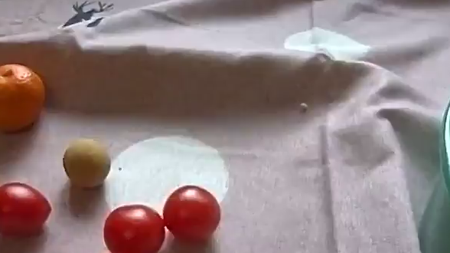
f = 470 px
Can I get the width of the red tomato located at column 189, row 214 in inches? Leave out the unit. 1.1
